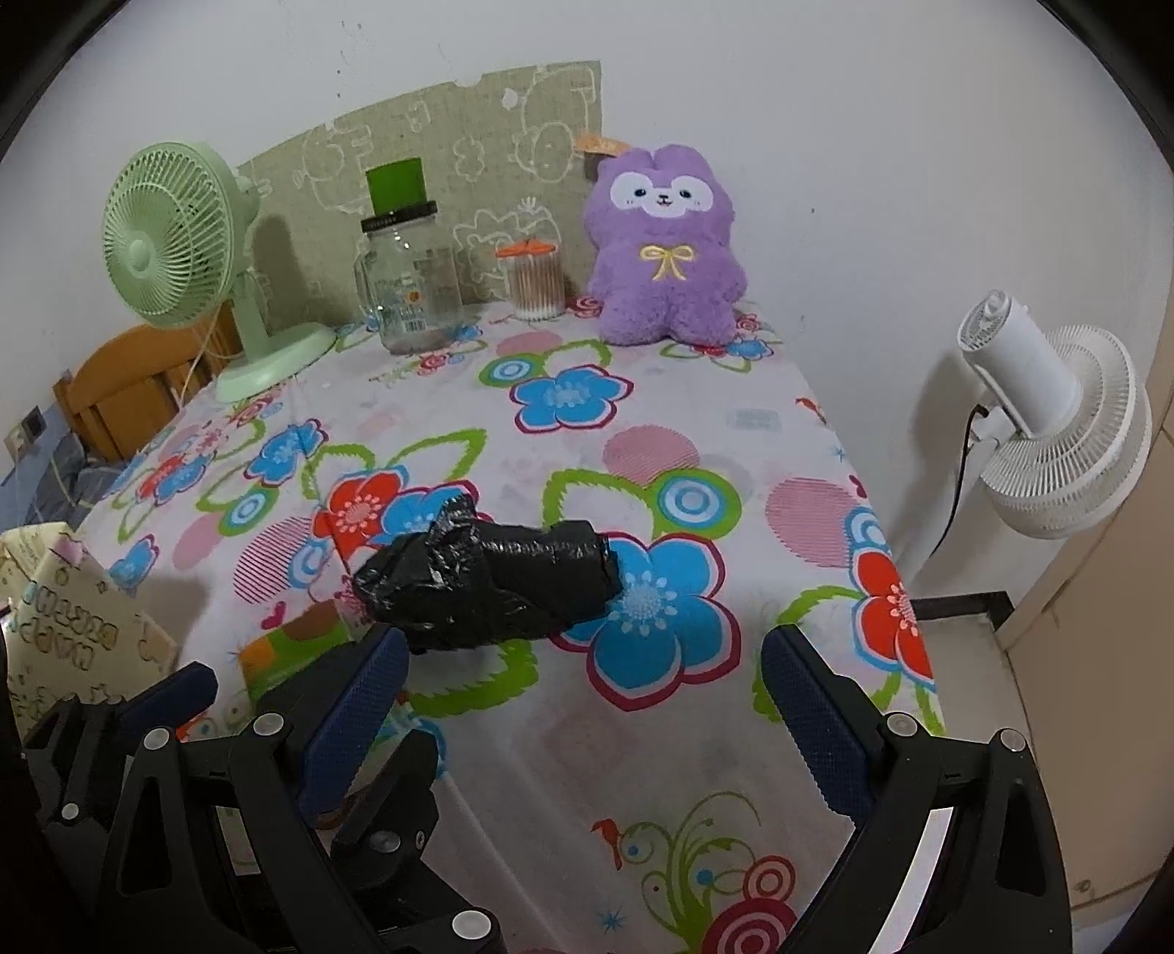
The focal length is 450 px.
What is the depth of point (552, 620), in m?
0.167
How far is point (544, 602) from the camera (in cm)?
16.2
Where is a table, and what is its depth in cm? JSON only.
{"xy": [557, 748], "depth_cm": 13.8}
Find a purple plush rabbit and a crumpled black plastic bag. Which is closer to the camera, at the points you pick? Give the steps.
Purple plush rabbit: at (664, 249), depth ≈ 32.4 cm
Crumpled black plastic bag: at (483, 587), depth ≈ 15.6 cm
Comparison: 15.6 < 32.4
Answer: crumpled black plastic bag
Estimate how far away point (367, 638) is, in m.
0.097
